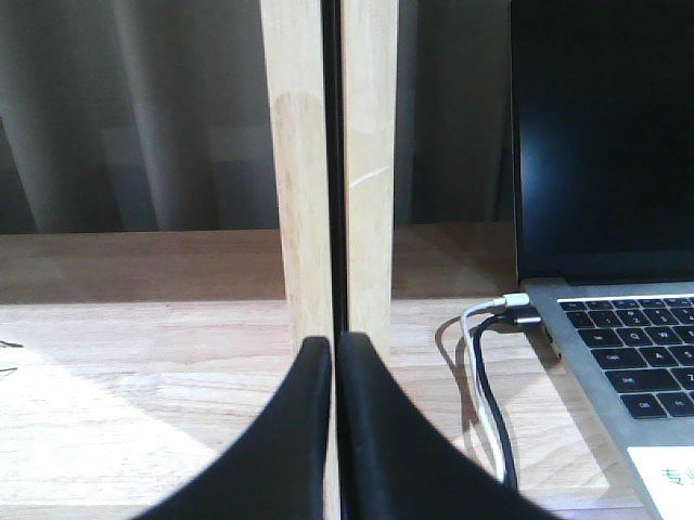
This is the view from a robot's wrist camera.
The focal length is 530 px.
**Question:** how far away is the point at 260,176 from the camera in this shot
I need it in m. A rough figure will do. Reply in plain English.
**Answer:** The point at 260,176 appears at a camera distance of 0.60 m.

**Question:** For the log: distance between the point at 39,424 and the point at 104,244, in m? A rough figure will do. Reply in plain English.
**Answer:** The distance from the point at 39,424 to the point at 104,244 is 0.24 m.

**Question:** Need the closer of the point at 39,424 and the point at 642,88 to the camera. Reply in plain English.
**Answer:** Of the point at 39,424 and the point at 642,88, nearest the camera position is the point at 39,424.

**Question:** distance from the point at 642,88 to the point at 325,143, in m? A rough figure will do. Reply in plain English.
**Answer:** The distance from the point at 642,88 to the point at 325,143 is 0.34 m.

